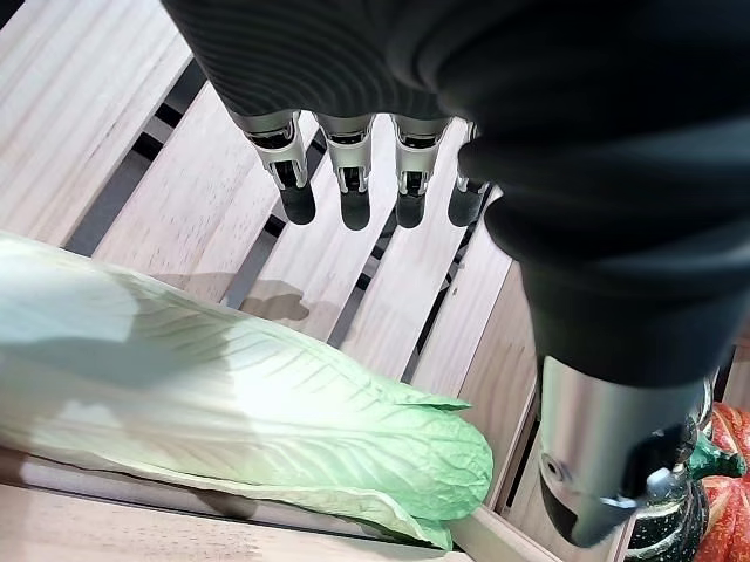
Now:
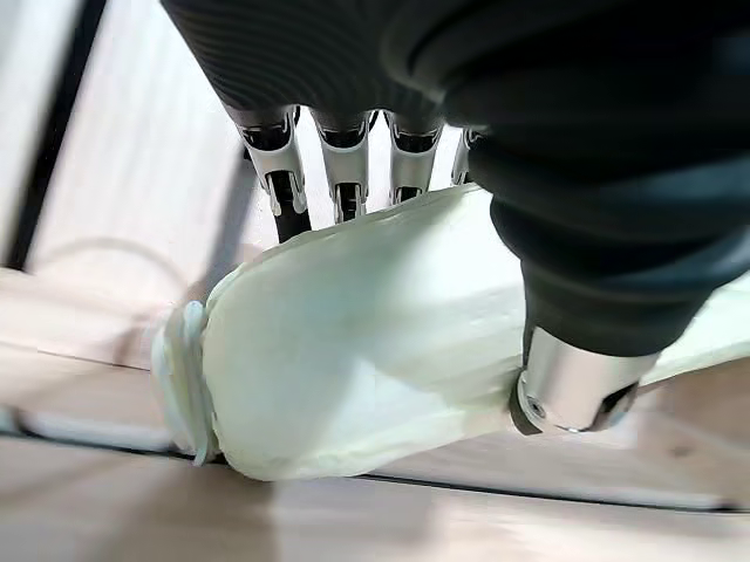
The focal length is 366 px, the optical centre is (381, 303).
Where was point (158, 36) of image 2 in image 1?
[49, 72]
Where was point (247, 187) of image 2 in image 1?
[102, 217]
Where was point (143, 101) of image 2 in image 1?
[16, 121]
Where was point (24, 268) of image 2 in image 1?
out of view
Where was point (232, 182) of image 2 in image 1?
[88, 209]
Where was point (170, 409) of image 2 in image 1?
out of view
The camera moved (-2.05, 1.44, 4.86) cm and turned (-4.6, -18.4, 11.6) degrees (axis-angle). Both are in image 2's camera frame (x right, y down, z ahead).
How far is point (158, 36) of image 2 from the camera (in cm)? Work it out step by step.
Same point in image 1: (49, 72)
Lens distortion: small
With the camera's turn undone = (49, 72) rotated by (4.6, 18.4, -11.6) degrees = (178, 134)
Shift in y = 134 - 36 = 98 px
Pixels from centre = 134 - 303 = -169 px
Depth = (focal length * move down - pixels from centre * move ahead) / shift = (366 * 1.44 - (-169) * 4.86) / 98 = (527.04 - (-821.34)) / 98 = 1348.38 / 98 = 13.8 cm
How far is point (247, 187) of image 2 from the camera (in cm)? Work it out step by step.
Same point in image 1: (102, 217)
Lens distortion: small
With the camera's turn undone = (102, 217) rotated by (4.6, 18.4, -11.6) degrees = (241, 241)
Shift in y = 241 - 187 = 54 px
Pixels from centre = 241 - 303 = -62 px
Depth = (focal length * move down - pixels from centre * move ahead) / shift = (366 * 1.44 - (-62) * 4.86) / 54 = (527.04 - (-301.32)) / 54 = 828.36 / 54 = 15.3 cm
